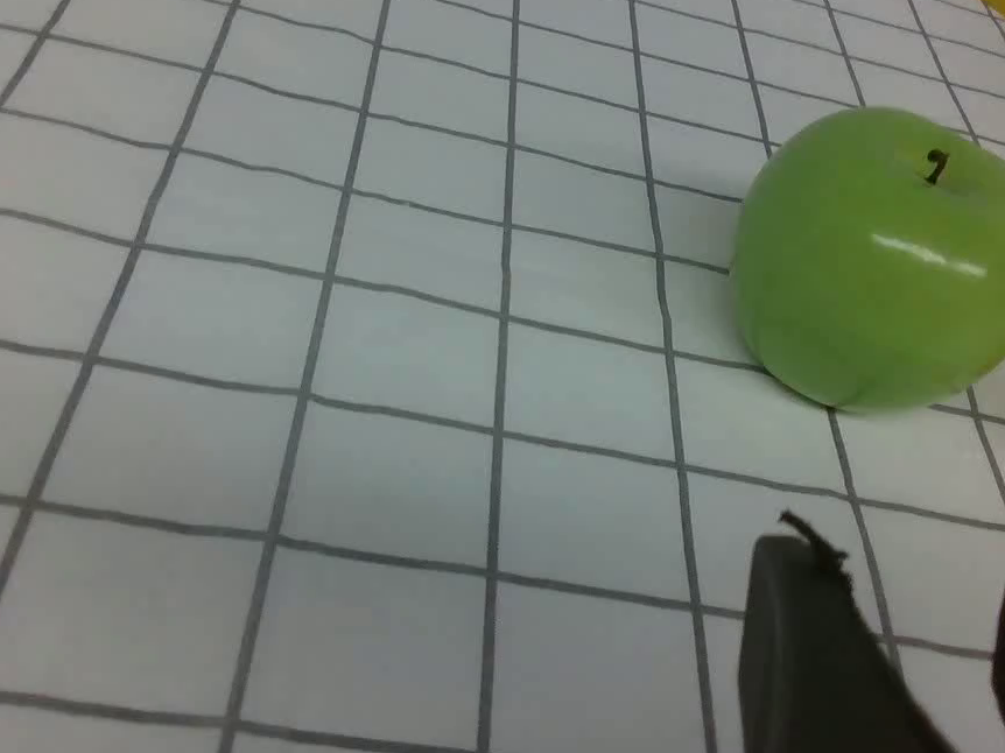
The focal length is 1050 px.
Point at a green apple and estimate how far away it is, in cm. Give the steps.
Location: (888, 268)
Edges: (827, 404), (943, 127)
Apparent span = √((943 − 827)² + (404 − 127)²) = 300 px
True span ≈ 7.7 cm
Distance = focal length × true span ÷ apparent span = 1050 × 7.7 ÷ 300 = 26.9 cm
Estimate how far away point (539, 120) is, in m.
0.346
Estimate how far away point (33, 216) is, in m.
0.259
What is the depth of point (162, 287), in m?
0.255
